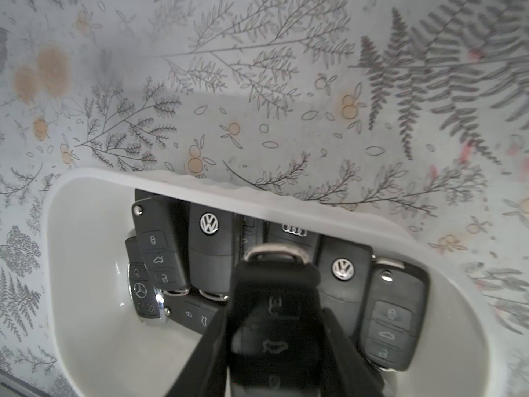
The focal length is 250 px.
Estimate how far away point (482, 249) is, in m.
0.14
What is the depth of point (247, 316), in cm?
8.2
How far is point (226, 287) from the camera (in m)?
0.16
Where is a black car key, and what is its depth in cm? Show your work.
Pixel: (395, 303)
Edge pixels: (382, 367), (404, 264)
Size in pixels = √((404 - 382)² + (367 - 264)²) = 105 px
Physical size ≈ 6.6 cm
Depth = focal length · physical size / size in pixels = 250 · 6.6 / 105 = 15.7 cm
